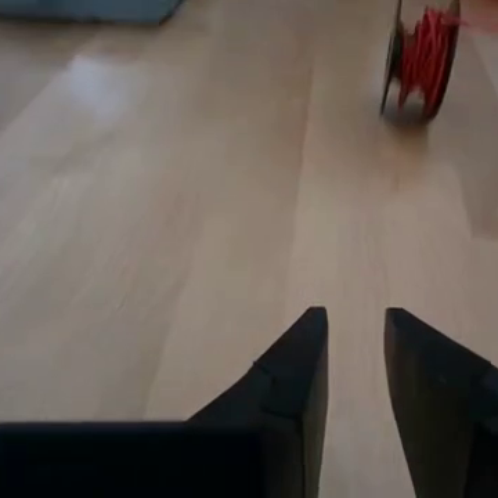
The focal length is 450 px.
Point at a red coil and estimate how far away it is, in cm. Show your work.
Position in the image: (426, 43)
Edge pixels: (402, 53), (448, 66)
Apparent size = sqrt((448 - 402)^2 + (66 - 53)^2) = 48 px
Actual size ≈ 2.9 cm
Distance from the camera = focal length * actual size / apparent size = 450 * 2.9 / 48 = 27.2 cm
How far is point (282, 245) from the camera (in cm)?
21.3
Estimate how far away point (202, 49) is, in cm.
34.5
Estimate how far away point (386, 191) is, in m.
0.24
